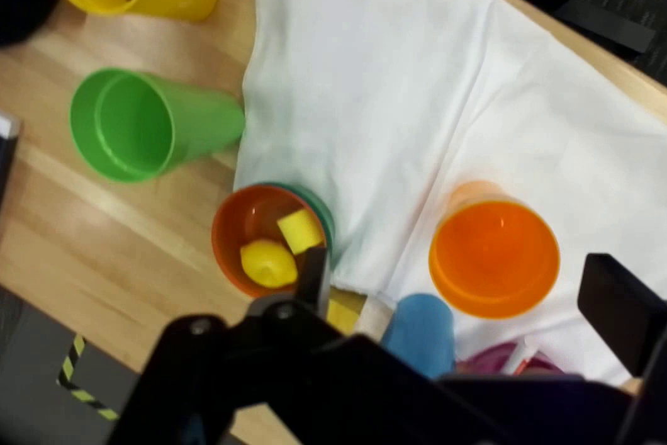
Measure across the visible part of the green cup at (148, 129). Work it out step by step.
Real size ~ 14.4 cm
Opposite edges: (69, 116), (234, 143)
Apparent size = sqrt((234 - 69)**2 + (143 - 116)**2) = 167 px
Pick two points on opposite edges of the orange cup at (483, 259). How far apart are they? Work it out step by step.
Real size ~ 8.8 cm
Opposite edges: (429, 259), (559, 259)
Apparent size = 559 - 429 = 130 px
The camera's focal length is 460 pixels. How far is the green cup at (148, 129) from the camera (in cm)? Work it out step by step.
Distance from the camera = focal length * real size / apparent size = 460 * 14.4 / 167 = 39.7 cm
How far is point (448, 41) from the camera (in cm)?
42.1
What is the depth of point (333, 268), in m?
0.479
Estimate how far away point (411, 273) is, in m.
0.486
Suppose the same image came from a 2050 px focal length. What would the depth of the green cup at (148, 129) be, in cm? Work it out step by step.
Distance from the camera = focal length * real size / apparent size = 2050 * 14.4 / 167 = 176.8 cm
